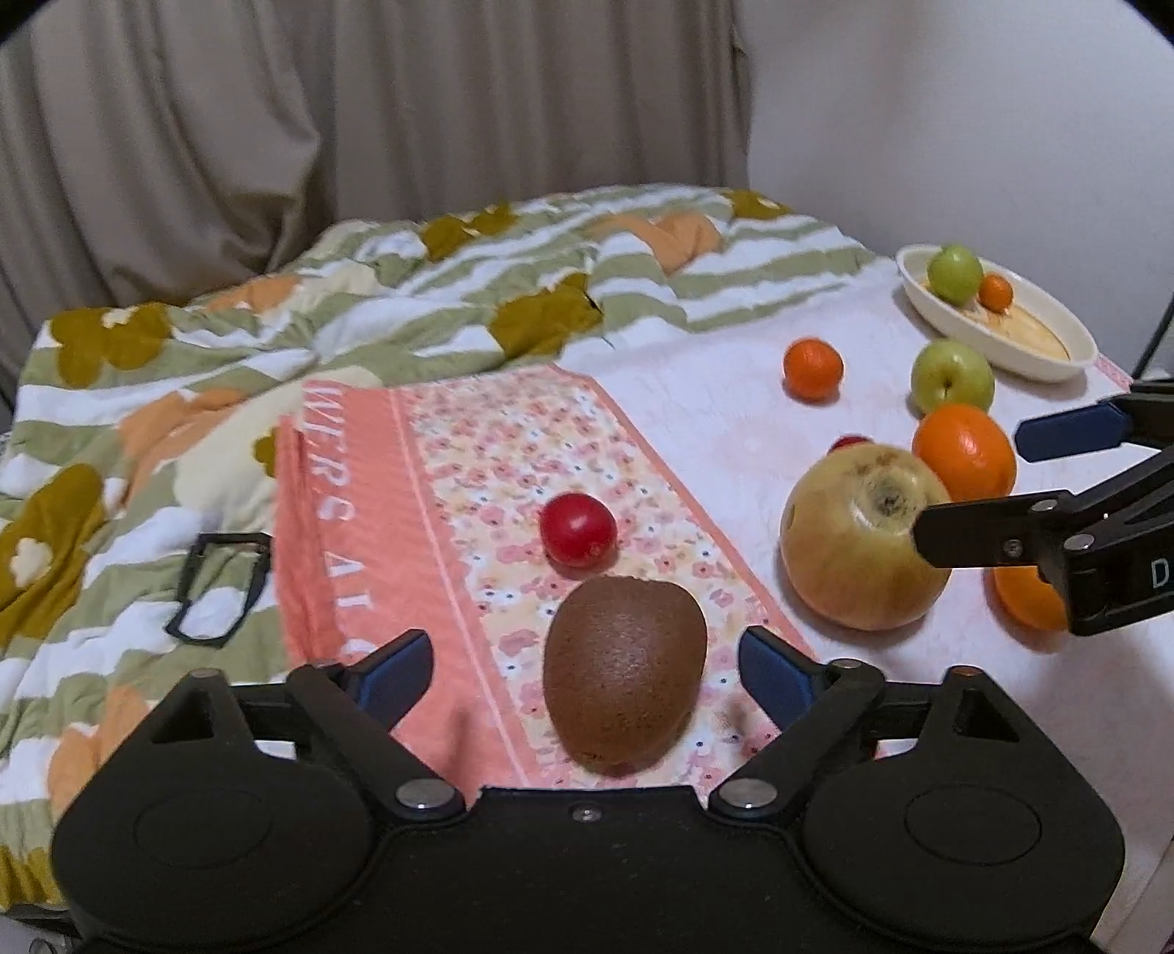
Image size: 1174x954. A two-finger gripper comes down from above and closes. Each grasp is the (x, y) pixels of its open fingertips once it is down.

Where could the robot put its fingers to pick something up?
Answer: [[518, 684], [732, 683]]

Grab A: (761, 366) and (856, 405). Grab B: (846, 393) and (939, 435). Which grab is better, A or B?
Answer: A

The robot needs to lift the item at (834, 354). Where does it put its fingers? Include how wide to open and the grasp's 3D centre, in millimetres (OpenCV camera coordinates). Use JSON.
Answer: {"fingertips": [[753, 377], [866, 387]], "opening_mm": 72, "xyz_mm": [131, -76, 298]}

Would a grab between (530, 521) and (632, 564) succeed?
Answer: Yes

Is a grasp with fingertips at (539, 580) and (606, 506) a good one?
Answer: Yes

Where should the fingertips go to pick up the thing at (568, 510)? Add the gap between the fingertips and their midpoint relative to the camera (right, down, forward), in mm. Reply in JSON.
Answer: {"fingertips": [[517, 550], [641, 537]], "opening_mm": 52, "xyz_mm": [-4, 14, 230]}

